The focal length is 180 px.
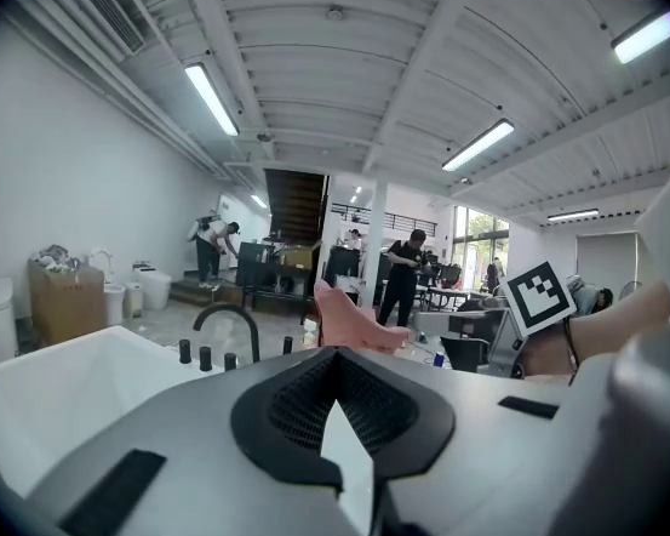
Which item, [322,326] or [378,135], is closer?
[322,326]

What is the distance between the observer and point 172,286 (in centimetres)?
269.4

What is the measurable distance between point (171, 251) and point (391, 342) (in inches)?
150.10

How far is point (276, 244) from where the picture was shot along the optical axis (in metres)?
3.935

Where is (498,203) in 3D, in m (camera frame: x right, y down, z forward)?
(3.818, -1.445, 3.272)

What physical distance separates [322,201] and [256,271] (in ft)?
7.268

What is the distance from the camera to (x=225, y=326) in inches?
84.64

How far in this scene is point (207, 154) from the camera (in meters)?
2.533

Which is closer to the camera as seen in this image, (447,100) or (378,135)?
(447,100)

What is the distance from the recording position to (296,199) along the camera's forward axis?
158.33 inches

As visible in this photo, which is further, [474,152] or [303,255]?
[303,255]

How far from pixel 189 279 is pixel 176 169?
6.983 ft

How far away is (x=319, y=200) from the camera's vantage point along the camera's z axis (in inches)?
158.28

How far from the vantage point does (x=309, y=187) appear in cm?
379.1

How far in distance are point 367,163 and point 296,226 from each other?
8.056 ft

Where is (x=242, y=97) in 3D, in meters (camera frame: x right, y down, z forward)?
(-1.084, -1.974, 1.495)

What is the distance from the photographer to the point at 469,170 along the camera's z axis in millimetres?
2529

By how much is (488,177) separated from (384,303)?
8.640ft

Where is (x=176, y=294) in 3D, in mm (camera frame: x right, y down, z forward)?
(-2816, 509, 2660)

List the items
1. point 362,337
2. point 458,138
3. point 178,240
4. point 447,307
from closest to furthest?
1. point 362,337
2. point 458,138
3. point 178,240
4. point 447,307

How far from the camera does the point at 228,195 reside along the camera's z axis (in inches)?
170.37

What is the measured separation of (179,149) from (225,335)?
3093mm

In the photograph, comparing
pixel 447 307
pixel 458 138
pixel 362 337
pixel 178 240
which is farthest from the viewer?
pixel 447 307
